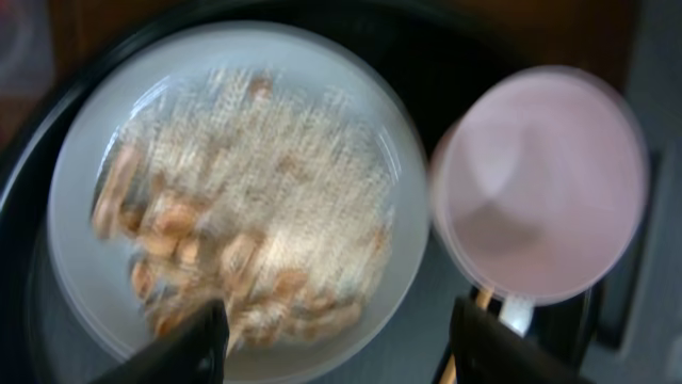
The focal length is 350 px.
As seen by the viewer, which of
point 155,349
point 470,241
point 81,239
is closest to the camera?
point 155,349

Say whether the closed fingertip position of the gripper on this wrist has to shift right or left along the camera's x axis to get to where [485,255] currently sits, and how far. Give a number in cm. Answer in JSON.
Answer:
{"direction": "right", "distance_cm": 8.5}

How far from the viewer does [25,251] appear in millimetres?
169

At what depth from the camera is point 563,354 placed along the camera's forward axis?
0.826ft

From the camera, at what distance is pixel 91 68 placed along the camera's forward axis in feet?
0.523

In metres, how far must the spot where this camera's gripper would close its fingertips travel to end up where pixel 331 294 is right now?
0.116

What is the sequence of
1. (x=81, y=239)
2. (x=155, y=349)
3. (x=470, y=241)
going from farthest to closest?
(x=470, y=241) → (x=81, y=239) → (x=155, y=349)

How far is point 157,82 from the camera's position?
166 millimetres

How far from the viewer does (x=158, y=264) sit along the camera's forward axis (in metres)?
0.179

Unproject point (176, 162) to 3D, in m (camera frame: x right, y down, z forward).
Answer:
(-0.084, -0.015, 0.174)

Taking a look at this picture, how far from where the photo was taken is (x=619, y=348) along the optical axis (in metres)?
0.240

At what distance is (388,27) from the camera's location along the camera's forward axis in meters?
0.201

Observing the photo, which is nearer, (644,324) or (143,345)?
(143,345)

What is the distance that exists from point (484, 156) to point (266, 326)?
0.172 m

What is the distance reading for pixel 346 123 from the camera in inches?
7.83

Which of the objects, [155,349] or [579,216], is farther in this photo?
[579,216]

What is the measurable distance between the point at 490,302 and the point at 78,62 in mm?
282

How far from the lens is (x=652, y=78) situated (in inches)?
9.12

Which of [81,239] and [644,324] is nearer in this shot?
[81,239]

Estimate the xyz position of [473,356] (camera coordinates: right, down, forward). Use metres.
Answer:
(0.031, 0.038, 0.080)

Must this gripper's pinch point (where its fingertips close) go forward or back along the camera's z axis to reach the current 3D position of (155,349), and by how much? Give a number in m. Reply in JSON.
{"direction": "back", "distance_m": 0.029}

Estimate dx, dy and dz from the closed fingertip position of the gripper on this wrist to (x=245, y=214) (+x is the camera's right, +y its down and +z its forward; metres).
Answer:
(-0.048, -0.022, 0.081)

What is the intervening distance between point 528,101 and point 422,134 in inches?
2.39

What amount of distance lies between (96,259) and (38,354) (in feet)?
0.208

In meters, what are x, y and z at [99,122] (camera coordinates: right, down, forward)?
(-0.112, -0.033, 0.159)

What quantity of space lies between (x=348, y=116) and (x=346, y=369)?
0.160 m

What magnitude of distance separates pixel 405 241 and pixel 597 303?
0.161 meters
